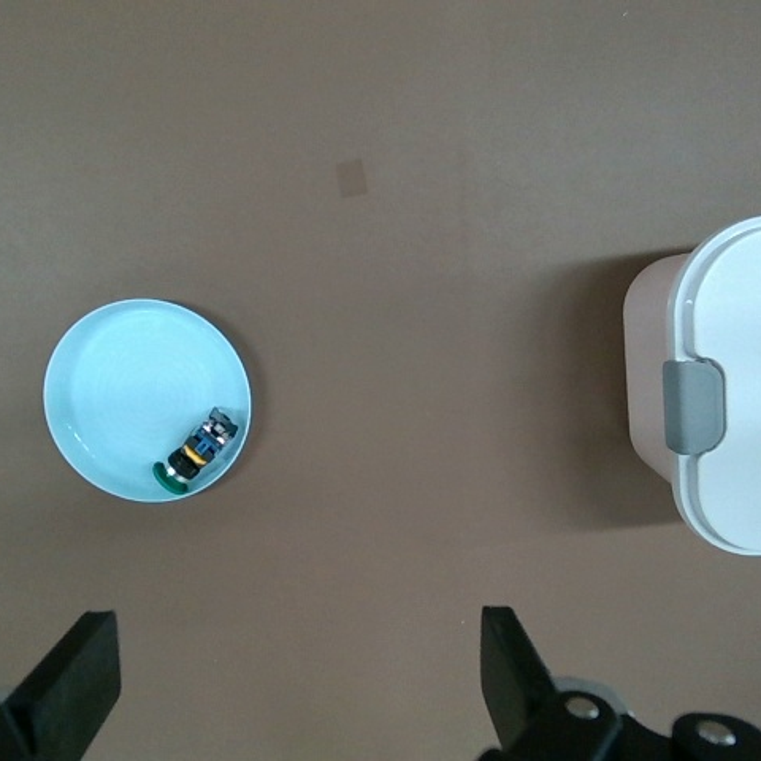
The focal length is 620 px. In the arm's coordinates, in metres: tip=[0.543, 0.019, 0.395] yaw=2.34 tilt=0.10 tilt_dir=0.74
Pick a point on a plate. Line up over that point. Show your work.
Plate: pixel (138, 373)
Spot straight below the gripper: (332, 372)
Gap right in the image ≈ -0.177 m
Gap up in the image ≈ 0.003 m
Image right, in the arm's axes = (cos(yaw), sin(yaw)) = (cos(2.34), sin(2.34)) = (-0.696, 0.718)
Image up, in the arm's axes = (-sin(yaw), cos(yaw)) = (-0.718, -0.696)
Move = gap right * image right + gap up * image up = -0.177 * (-0.696, 0.718) + 0.003 * (-0.718, -0.696) = (0.121, -0.129) m
New position = tip + move = (0.543, 0.019) + (0.121, -0.129) = (0.664, -0.110) m
Distance to move = sqrt(0.121^2 + (-0.129)^2) = 0.177 m
Already lined up (within 0.02 m)? 0.177 >= 0.02, so no
